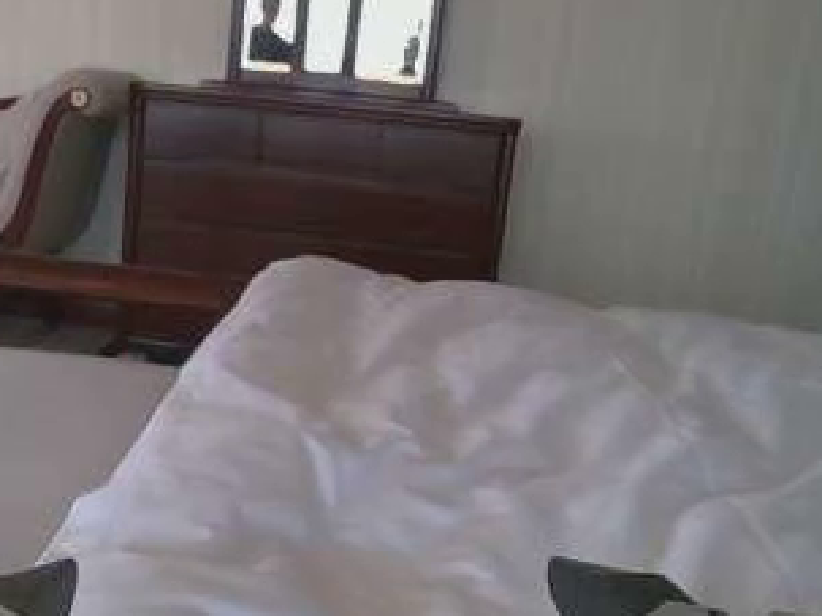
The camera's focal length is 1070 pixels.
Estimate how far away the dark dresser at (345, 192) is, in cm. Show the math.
Real span ~ 112.7 cm
Edge pixels: (128, 168), (506, 210)
Apparent span = sqrt((506 - 128)**2 + (210 - 168)**2) = 380 px
Distance from the camera = focal length * real span / apparent span = 1070 * 112.7 / 380 = 317.3 cm
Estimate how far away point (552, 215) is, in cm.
358.7
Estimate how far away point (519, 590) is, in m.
0.696
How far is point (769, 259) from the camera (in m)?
3.550
